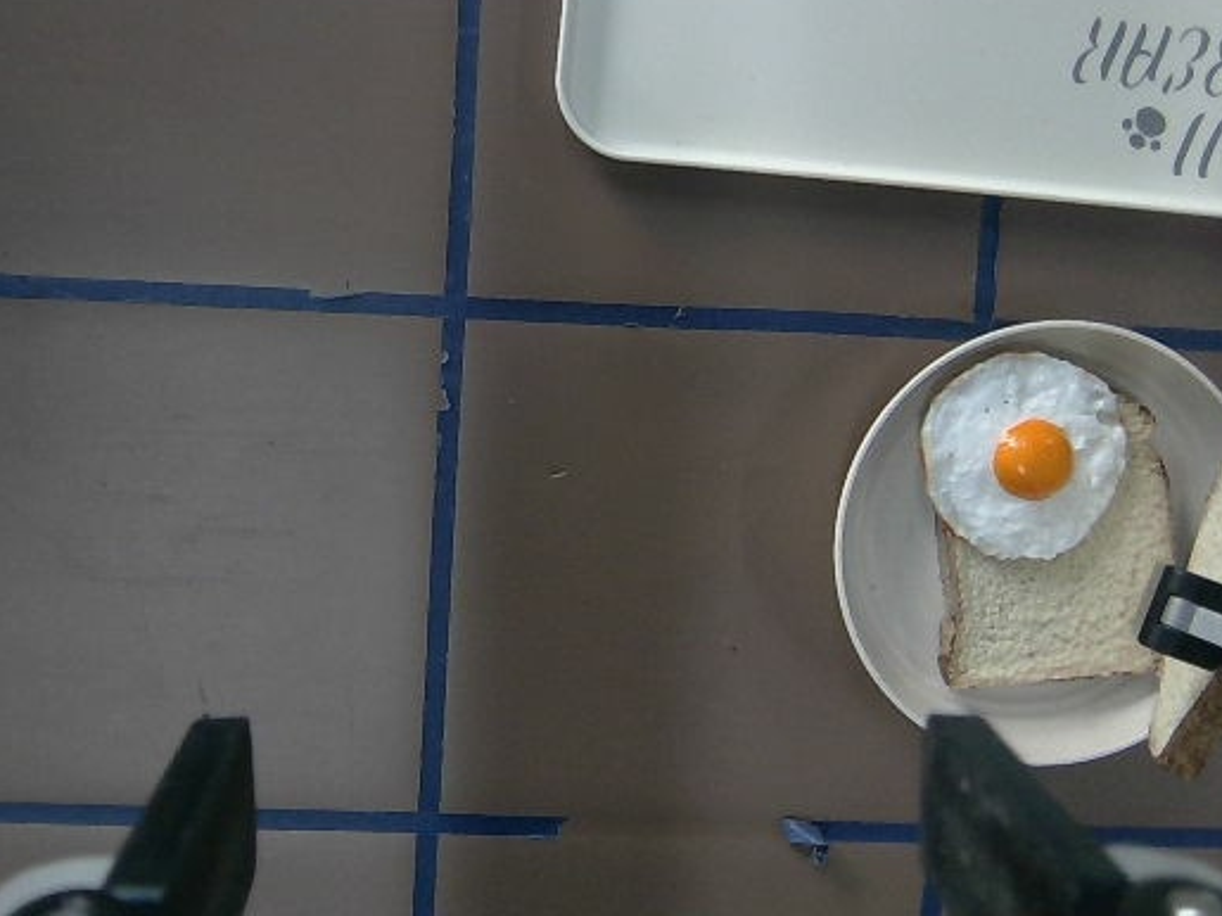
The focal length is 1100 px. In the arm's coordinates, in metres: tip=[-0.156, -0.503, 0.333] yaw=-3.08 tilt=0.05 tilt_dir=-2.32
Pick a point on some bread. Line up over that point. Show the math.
Bread: pixel (1026, 620)
Where the gripper would land: (492, 426)
Error right in the picture ≈ 0.239 m
Error up in the picture ≈ -0.089 m
Picture right, in the arm's axes = (cos(yaw), sin(yaw)) = (cos(-3.08), sin(-3.08)) = (-0.998, -0.062)
Picture up, in the arm's axes = (-sin(yaw), cos(yaw)) = (0.062, -0.998)
Move = error right * picture right + error up * picture up = 0.239 * (-0.998, -0.062) + (-0.089) * (0.062, -0.998) = (-0.244, 0.074) m
Goal = tip + move = (-0.156, -0.503) + (-0.244, 0.074) = (-0.400, -0.429) m
Distance to move = sqrt((-0.244)^2 + 0.074^2) = 0.255 m
Lined up before moving (within 0.02 m)? 0.255 >= 0.02, so no
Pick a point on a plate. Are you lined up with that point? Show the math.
Plate: pixel (1080, 720)
Where the gripper would land: (492, 426)
Error right in the picture ≈ 0.268 m
Error up in the picture ≈ -0.138 m
Picture right, in the arm's axes = (cos(yaw), sin(yaw)) = (cos(-3.08), sin(-3.08)) = (-0.998, -0.062)
Picture up, in the arm's axes = (-sin(yaw), cos(yaw)) = (0.062, -0.998)
Move = error right * picture right + error up * picture up = 0.268 * (-0.998, -0.062) + (-0.138) * (0.062, -0.998) = (-0.276, 0.121) m
Goal = tip + move = (-0.156, -0.503) + (-0.276, 0.121) = (-0.432, -0.382) m
Distance to move = sqrt((-0.276)^2 + 0.121^2) = 0.301 m
Lined up (within 0.02 m)? 0.301 >= 0.02, so no
